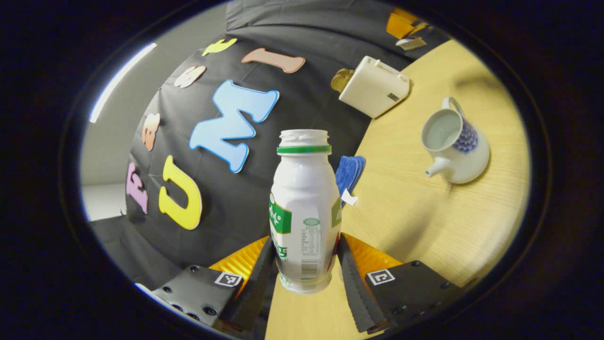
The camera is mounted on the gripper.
Given the point at <351, 164> and the point at <397, 156>, return the one farther from the camera. -> The point at <351, 164>.
I'd like the distance from the camera to the point at <301, 89>. -> Around 50.6 cm.
how far is the point at <213, 149> from the point at <397, 156> in real life -> Around 59.0 cm.
Estimate the distance between the camera and the point at <213, 149>. -> Around 49.2 cm.
How far away does the point at <239, 64> sit from the point where this was shot? -> Around 46.3 cm.
